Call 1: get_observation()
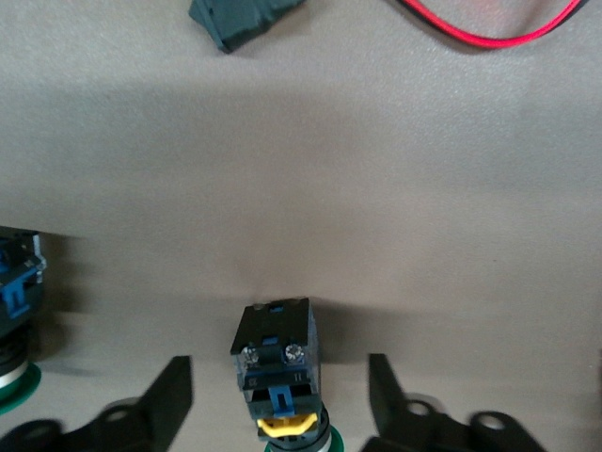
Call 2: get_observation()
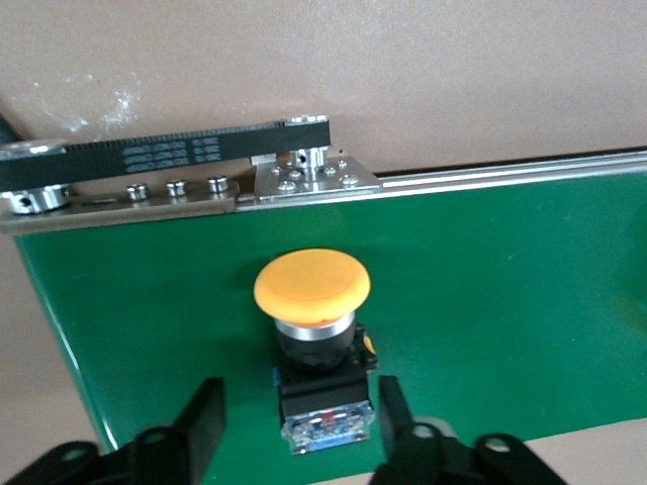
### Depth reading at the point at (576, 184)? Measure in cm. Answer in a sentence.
It's roughly 15.9 centimeters from the lens.

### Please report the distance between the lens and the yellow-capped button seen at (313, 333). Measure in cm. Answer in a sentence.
The yellow-capped button seen at (313, 333) sits about 13.8 centimeters away.

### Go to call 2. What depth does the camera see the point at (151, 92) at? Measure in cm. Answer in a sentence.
The point at (151, 92) sits about 18.2 centimeters away.

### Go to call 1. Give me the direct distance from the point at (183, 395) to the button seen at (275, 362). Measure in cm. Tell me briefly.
Best guess: 4.2 centimeters.

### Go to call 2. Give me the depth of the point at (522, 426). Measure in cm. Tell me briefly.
Estimated at 20.7 centimeters.

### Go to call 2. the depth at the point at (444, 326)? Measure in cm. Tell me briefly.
17.5 centimeters or so.

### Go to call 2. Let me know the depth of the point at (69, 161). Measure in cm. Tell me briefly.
Looks like 12.9 centimeters.

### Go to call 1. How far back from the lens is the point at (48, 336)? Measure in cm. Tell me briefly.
About 17.8 centimeters from the camera.

